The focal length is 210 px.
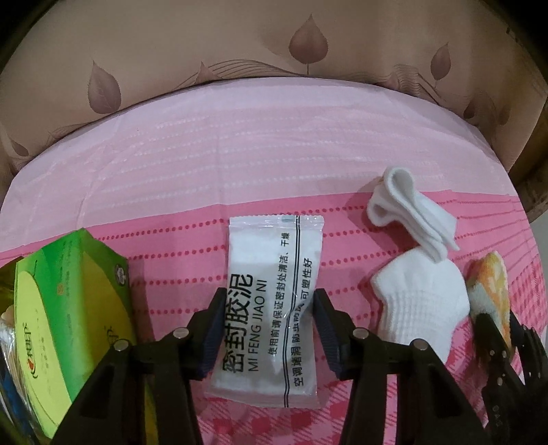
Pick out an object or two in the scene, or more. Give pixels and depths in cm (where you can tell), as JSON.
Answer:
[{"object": "white packet", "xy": [274, 307], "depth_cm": 10.9}, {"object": "tissue box", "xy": [75, 329]}]

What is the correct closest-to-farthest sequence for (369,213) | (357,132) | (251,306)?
(251,306) < (369,213) < (357,132)

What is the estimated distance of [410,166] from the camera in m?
0.181

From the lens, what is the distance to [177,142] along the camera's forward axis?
183 mm

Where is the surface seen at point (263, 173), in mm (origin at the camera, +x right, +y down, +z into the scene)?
(-5, -51, 167)

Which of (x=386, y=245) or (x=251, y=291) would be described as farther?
(x=386, y=245)

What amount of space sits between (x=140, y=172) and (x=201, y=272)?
0.122 metres

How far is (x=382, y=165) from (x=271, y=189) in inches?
4.57

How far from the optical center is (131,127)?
0.652 ft

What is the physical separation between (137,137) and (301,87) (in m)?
0.218

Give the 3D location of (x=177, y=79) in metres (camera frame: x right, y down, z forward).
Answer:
(-0.125, -0.211, 0.203)

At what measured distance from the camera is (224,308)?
10.6 cm

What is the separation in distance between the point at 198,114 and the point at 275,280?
20.4 cm

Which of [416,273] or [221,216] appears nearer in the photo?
[416,273]

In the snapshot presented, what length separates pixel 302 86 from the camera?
230 mm

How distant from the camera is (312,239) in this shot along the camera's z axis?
0.402ft

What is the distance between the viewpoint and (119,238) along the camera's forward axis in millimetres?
141

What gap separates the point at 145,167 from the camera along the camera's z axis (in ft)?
0.559
